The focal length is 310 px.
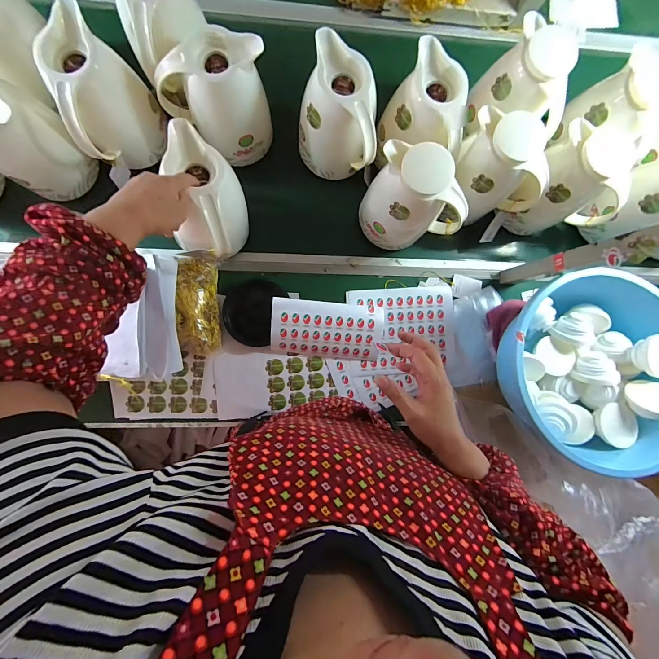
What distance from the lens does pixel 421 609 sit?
0.208m

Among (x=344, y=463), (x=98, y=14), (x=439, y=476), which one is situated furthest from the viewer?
(x=98, y=14)

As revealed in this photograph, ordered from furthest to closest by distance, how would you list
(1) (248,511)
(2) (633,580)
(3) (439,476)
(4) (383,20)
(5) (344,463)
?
(4) (383,20)
(2) (633,580)
(3) (439,476)
(5) (344,463)
(1) (248,511)

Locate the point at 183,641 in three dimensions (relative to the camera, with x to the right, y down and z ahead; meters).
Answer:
(-0.076, 0.163, 0.164)

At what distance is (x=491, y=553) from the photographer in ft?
0.883

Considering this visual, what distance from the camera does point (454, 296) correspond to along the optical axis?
28.03 inches

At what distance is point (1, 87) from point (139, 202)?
1.117ft

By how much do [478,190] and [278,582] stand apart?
2.082ft

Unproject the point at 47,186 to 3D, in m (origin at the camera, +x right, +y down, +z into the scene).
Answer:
(-0.509, -0.257, 0.568)

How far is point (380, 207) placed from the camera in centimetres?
57.2

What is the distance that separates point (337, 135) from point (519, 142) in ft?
0.981

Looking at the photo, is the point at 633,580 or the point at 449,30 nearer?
the point at 633,580

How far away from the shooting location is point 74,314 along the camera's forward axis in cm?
29.3

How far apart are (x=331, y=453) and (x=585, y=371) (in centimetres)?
62.4

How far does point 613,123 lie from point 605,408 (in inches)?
21.36

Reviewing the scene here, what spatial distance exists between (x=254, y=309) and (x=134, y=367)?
22.9 cm

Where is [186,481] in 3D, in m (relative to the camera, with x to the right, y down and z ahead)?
(-0.122, 0.129, 0.268)

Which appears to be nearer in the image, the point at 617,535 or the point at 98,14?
the point at 98,14

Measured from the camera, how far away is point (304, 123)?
1.879ft

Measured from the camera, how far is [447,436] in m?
0.364

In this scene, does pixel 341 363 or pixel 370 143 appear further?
pixel 341 363

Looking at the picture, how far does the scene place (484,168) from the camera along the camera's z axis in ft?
1.788

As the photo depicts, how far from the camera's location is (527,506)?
338 millimetres
